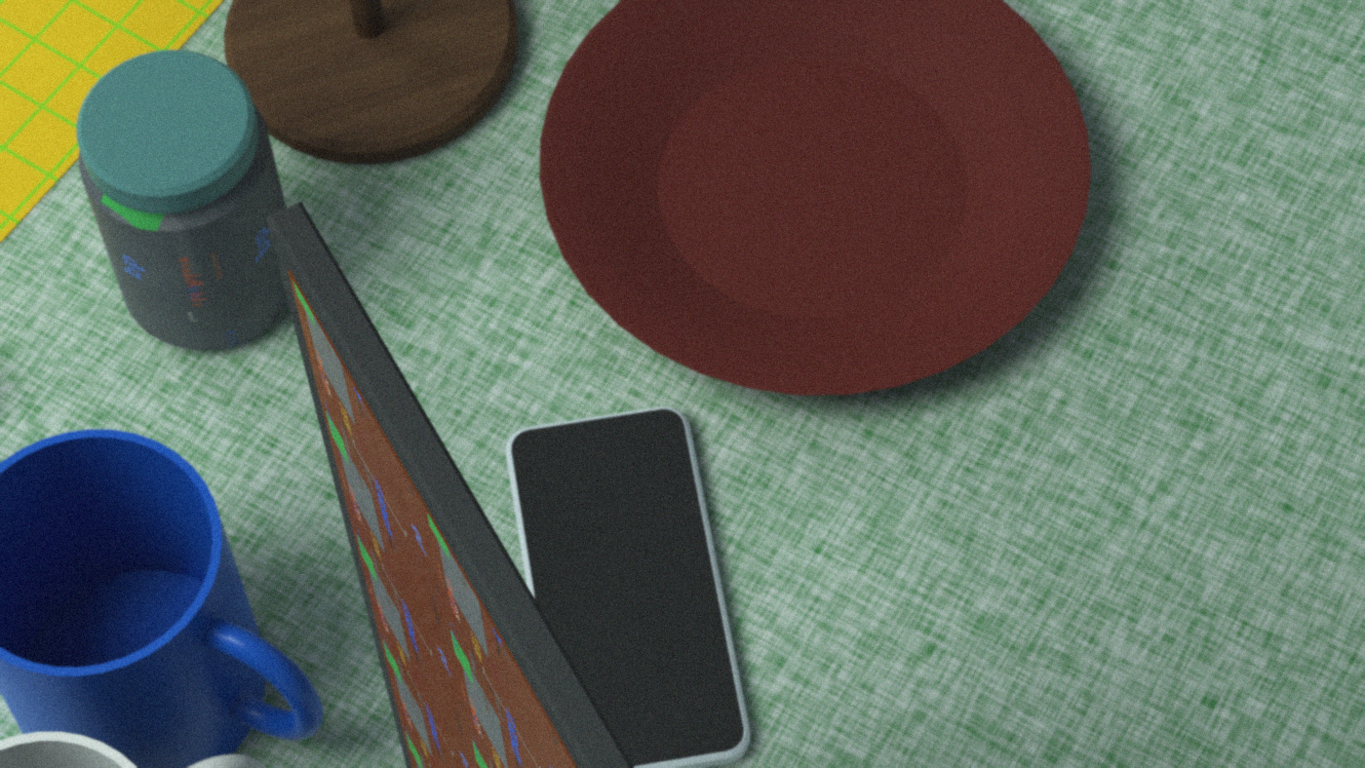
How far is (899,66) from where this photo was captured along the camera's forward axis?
3.753ft

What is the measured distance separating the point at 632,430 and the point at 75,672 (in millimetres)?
240

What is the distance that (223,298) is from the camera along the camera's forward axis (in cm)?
105.7

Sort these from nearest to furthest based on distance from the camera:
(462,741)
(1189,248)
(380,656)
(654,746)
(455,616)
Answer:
(455,616) < (462,741) < (380,656) < (654,746) < (1189,248)

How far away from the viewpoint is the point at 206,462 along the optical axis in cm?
106.8

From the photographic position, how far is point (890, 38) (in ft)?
3.762

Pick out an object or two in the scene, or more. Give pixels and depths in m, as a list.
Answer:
- jar (184, 197): 1.001 m
- phone (632, 580): 1.033 m

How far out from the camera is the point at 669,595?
3.378ft

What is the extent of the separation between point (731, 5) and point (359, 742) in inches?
13.14

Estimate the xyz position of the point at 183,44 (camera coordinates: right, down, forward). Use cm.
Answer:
(-19.9, -13.6, 116.1)

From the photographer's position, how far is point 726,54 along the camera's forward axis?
1.146 metres

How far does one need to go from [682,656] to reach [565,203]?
0.186 m

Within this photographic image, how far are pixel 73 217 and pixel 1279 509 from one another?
0.469 metres

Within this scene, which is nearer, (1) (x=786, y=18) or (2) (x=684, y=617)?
(2) (x=684, y=617)

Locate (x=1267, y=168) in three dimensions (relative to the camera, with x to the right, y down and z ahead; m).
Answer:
(0.226, -0.084, 1.125)

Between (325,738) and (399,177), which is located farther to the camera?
(399,177)

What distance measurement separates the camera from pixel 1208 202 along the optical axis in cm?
111.8

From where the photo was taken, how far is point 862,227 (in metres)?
1.110
